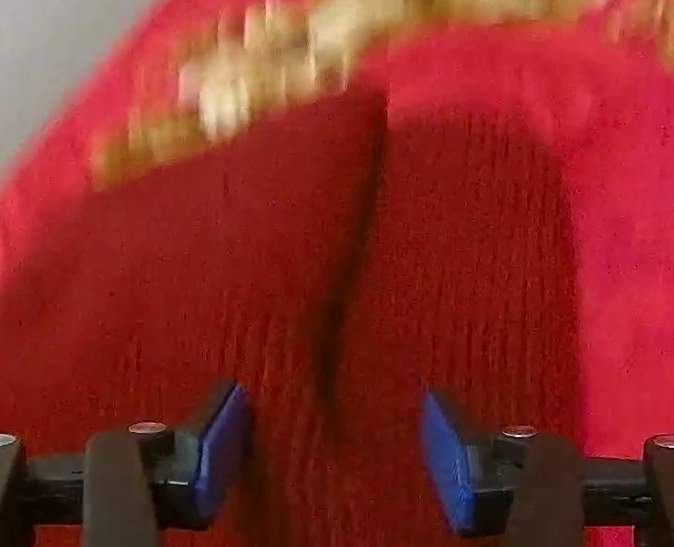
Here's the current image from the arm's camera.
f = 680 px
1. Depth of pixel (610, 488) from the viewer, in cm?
About 8.6 centimetres from the camera.
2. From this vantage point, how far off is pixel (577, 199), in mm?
Roughly 293 millimetres.
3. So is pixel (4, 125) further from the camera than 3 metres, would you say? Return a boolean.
False
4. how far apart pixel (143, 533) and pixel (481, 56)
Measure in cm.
They're about 38.8 centimetres apart.
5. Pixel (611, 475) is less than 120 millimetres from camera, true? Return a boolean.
True
